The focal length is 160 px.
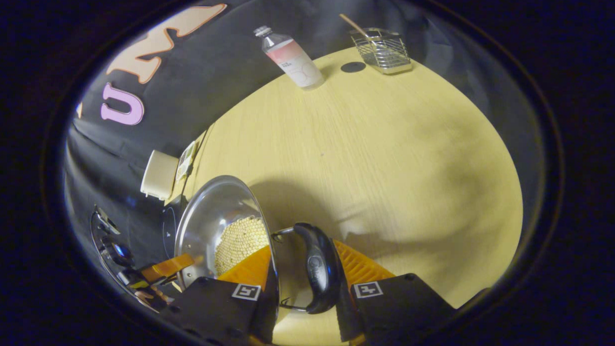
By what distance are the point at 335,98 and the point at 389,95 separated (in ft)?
0.307

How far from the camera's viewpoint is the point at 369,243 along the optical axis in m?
0.150

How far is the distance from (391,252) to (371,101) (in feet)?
0.769

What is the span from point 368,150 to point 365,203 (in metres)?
0.075

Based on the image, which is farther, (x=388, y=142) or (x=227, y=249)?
(x=227, y=249)

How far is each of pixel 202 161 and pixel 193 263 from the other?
0.377 m

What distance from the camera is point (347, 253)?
109mm

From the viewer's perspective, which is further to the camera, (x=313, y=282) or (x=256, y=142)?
(x=256, y=142)

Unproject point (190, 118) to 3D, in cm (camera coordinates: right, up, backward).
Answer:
(-42.9, 23.3, -44.2)

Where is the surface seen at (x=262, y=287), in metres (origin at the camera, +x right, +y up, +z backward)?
(-0.025, -0.073, -0.065)

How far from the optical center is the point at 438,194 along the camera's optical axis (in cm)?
12.9

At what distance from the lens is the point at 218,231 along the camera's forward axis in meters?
0.250

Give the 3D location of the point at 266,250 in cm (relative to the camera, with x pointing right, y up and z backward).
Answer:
(-3.5, -7.5, -11.9)

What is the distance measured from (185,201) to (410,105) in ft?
1.831

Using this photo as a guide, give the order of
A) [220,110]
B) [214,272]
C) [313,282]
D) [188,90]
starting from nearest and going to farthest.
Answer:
[313,282] → [214,272] → [188,90] → [220,110]

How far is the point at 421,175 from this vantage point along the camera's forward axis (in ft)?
0.481

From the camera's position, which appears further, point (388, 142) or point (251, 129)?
point (251, 129)

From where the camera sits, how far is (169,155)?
0.580 meters

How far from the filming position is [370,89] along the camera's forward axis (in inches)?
8.74

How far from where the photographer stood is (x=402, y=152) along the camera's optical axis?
16.7 cm

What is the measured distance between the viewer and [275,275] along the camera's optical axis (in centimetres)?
8.4

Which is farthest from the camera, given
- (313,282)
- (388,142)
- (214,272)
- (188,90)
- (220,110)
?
(220,110)

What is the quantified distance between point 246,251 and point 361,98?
330mm
